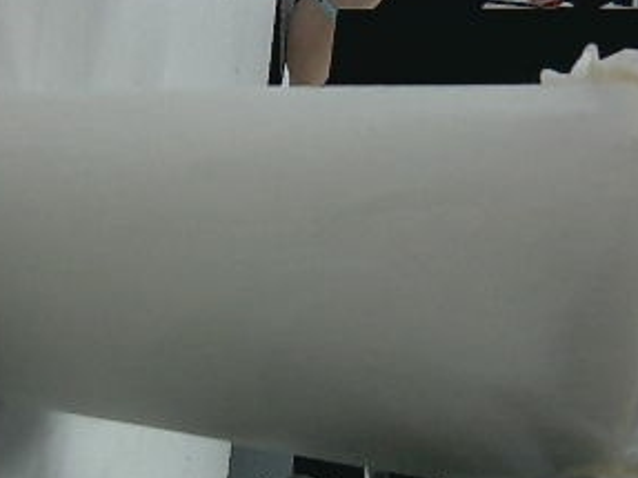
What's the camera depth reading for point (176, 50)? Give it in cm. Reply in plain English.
The depth is 33.0 cm.
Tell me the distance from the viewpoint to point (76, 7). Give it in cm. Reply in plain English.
Its depth is about 22.4 cm.
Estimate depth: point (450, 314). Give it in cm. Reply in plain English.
Around 14.4 cm.
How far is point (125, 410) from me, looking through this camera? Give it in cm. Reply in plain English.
16.7 cm from the camera.
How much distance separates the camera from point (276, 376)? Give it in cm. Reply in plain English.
Maybe 15.3 cm.
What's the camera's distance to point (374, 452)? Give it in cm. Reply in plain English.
About 16.0 cm.
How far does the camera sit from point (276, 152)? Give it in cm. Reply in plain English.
Looks like 15.6 cm.
